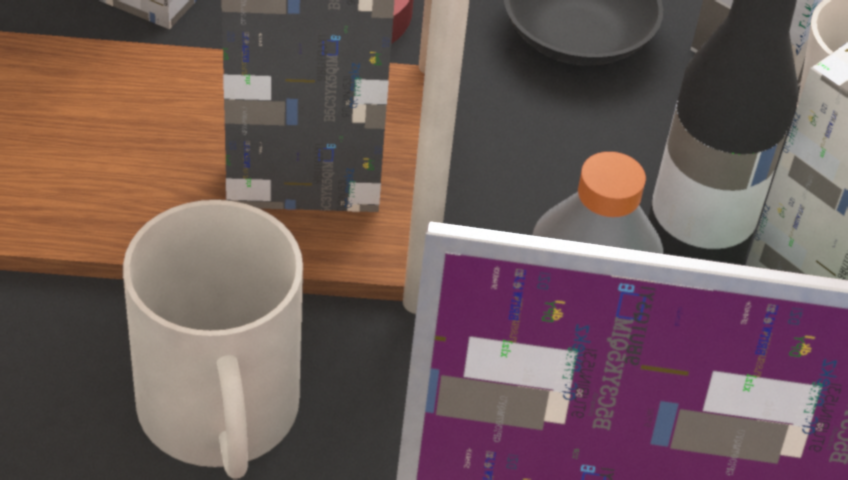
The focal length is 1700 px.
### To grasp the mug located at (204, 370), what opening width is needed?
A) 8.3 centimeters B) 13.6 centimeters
A)

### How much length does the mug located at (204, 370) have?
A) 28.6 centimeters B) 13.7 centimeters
B)

